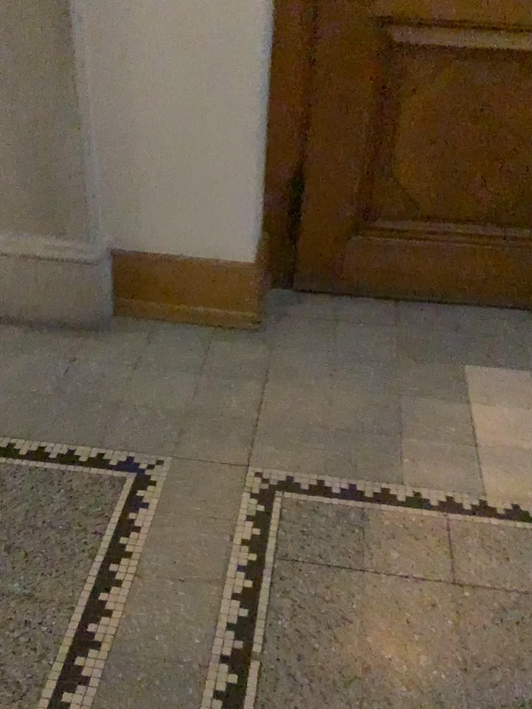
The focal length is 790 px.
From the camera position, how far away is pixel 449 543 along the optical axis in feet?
6.15

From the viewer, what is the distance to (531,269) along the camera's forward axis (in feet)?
9.01

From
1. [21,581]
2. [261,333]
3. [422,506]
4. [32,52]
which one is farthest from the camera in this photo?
[261,333]

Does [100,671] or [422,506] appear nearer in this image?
[100,671]

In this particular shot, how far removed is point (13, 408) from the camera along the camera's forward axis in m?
2.23

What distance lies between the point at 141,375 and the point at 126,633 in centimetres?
95

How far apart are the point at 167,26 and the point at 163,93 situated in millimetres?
183

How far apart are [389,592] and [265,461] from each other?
505 mm

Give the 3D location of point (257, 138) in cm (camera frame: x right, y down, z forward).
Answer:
(-3, -65, 242)

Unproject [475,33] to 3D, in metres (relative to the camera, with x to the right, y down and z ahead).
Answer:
(0.61, -0.94, 2.37)

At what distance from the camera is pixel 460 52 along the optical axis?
2.41 m

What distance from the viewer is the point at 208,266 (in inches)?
101

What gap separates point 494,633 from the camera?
65.5 inches

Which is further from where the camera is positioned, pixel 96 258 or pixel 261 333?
pixel 261 333

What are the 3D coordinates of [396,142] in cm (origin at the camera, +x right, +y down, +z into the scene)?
(41, -68, 257)

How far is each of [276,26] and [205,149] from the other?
0.42 meters

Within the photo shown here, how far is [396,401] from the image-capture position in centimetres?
236

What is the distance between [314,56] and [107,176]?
727 millimetres

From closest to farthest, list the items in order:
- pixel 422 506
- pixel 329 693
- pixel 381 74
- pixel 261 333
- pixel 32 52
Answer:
pixel 329 693 → pixel 422 506 → pixel 32 52 → pixel 381 74 → pixel 261 333

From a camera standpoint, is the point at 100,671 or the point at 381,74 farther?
the point at 381,74

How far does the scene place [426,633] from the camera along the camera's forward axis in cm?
165

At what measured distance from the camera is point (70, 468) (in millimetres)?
2020

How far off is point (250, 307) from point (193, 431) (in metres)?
0.59
